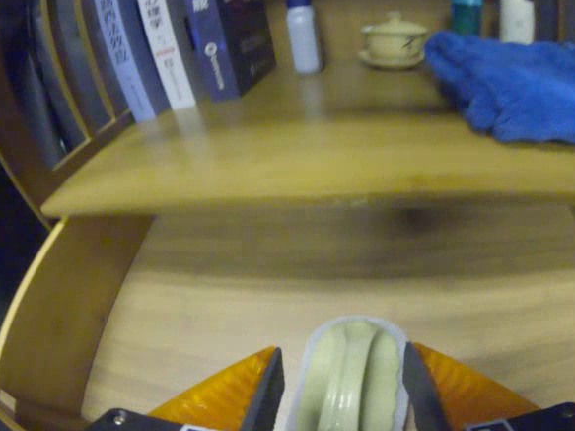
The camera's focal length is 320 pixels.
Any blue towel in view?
yes

